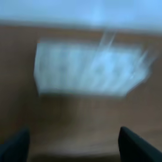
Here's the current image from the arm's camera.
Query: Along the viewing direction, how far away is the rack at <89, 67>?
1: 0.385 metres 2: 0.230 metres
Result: 2
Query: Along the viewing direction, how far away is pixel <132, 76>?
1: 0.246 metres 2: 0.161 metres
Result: 1
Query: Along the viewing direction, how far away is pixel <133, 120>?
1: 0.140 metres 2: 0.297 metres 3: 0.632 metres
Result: 2
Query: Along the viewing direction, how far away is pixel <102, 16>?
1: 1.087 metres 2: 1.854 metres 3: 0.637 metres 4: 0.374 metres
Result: 4
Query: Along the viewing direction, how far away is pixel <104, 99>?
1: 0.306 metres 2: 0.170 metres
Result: 1
